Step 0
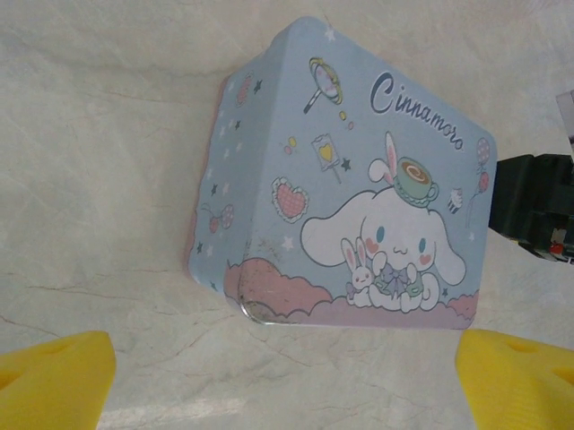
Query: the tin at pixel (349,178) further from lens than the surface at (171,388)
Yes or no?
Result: No
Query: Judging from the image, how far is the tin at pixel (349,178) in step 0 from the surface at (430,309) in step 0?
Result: 0.095 m
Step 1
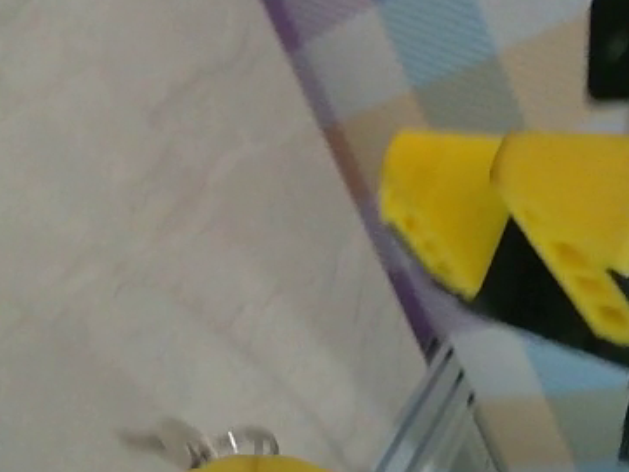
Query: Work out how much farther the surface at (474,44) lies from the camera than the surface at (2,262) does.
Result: 0.270 m
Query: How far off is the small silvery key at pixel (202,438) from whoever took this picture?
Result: 0.453 m
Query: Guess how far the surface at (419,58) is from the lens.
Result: 0.665 m
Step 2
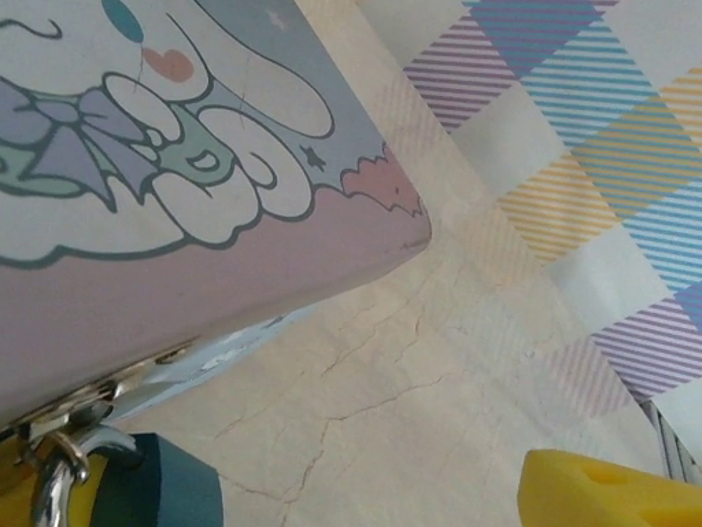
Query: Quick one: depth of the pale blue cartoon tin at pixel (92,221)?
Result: 0.067 m
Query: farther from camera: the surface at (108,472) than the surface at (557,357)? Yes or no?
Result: No
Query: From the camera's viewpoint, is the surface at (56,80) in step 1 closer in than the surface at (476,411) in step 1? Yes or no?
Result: Yes
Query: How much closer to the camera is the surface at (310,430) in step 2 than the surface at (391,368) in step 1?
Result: 0.495 m
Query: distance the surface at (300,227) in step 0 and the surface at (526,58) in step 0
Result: 0.440 m
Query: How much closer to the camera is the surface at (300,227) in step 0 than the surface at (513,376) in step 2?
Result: 0.174 m
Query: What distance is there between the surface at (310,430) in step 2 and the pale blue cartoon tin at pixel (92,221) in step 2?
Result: 0.117 m
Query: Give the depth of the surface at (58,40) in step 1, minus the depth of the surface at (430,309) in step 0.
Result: 0.241 m
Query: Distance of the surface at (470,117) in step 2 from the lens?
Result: 0.585 m
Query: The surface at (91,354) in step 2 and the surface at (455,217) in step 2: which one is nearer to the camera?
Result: The surface at (91,354) in step 2
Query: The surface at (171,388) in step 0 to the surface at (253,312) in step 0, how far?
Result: 0.096 m
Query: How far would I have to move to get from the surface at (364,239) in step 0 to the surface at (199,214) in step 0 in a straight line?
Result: 0.087 m
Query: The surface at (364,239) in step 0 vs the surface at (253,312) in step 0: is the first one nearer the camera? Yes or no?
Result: No
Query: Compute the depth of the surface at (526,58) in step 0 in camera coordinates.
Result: 0.419 m
